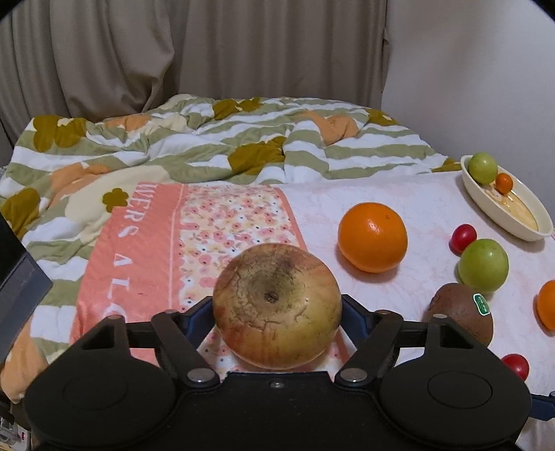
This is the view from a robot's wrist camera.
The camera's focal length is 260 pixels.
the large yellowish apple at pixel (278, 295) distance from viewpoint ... 11.8 cm
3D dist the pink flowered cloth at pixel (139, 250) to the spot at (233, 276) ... 12.5 cm
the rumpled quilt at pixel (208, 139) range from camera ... 71.5 cm
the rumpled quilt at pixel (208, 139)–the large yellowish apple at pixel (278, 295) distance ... 71.4 cm
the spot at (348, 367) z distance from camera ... 6.6 cm
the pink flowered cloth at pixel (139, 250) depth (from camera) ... 20.3 cm
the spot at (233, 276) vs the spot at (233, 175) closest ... the spot at (233, 276)
